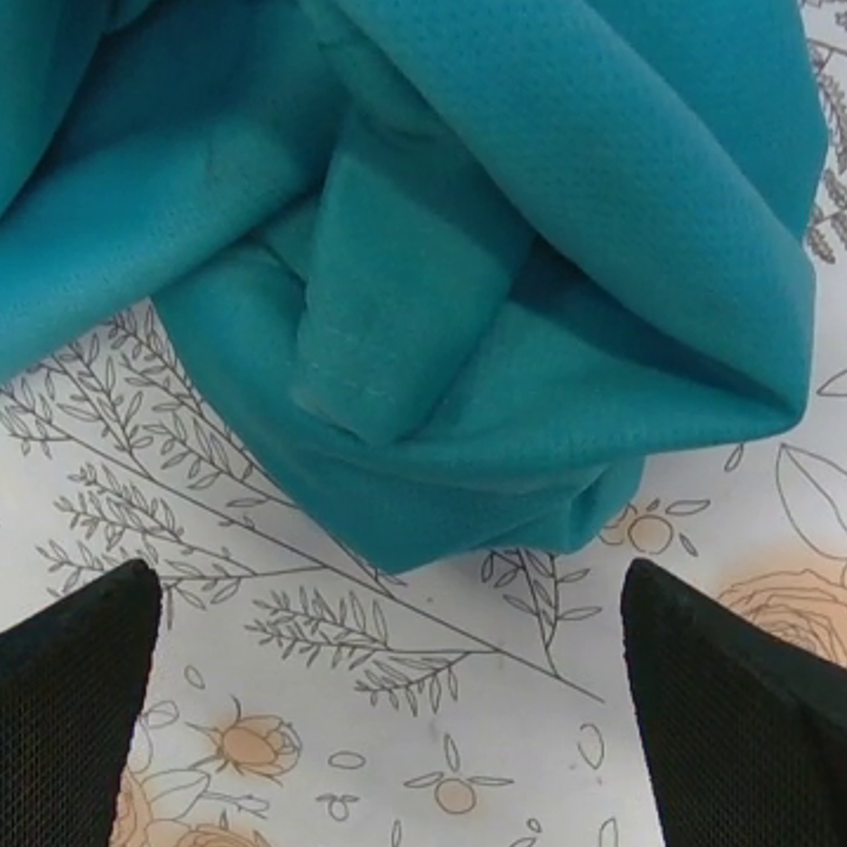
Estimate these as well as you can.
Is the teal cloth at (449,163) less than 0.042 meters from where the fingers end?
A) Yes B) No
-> B
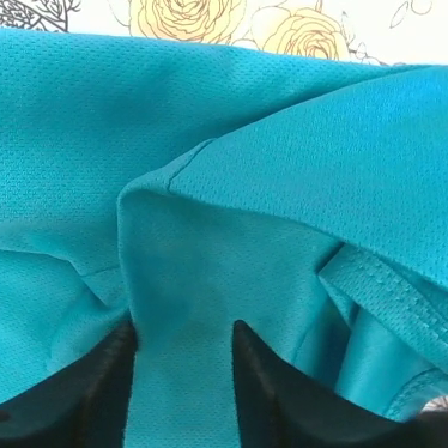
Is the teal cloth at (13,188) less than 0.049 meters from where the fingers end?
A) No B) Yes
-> A
